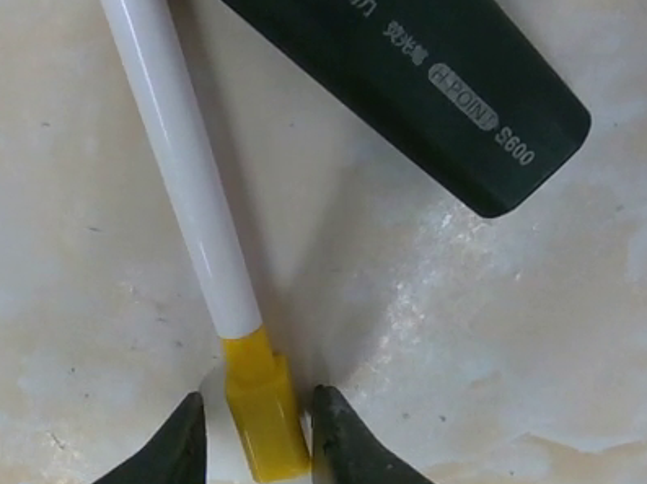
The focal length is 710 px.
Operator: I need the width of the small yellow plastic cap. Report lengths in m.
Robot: 0.013 metres
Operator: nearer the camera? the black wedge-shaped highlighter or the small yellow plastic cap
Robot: the black wedge-shaped highlighter
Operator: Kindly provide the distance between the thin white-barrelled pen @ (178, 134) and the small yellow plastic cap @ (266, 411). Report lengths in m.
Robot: 0.057 metres
